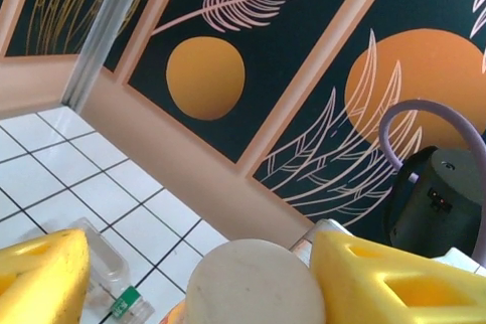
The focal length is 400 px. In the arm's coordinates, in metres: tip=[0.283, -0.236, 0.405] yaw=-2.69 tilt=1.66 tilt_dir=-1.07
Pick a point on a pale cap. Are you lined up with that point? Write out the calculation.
Pale cap: at (254, 294)
Going straight down, the gripper lands: below the picture
Gap right in the picture ≈ 0.009 m
Gap up in the picture ≈ -0.013 m, ignoring height (the point only appears above the landing spot because of the viewpoint)
Picture right, in the arm's axes = (cos(yaw), sin(yaw)) = (cos(-2.69), sin(-2.69)) = (-0.900, -0.436)
Picture up, in the arm's axes = (-sin(yaw), cos(yaw)) = (0.436, -0.900)
Move = gap right · picture right + gap up · picture up = 0.009 · (-0.900, -0.436) + (-0.013) · (0.436, -0.900) = (-0.014, 0.008) m
Target = tip + move = (0.283, -0.236) + (-0.014, 0.008) = (0.269, -0.228) m
Distance to move = √((-0.014)² + 0.008²) = 0.016 m
Lined up (within 0.02 m)? 0.016 < 0.02, so yes
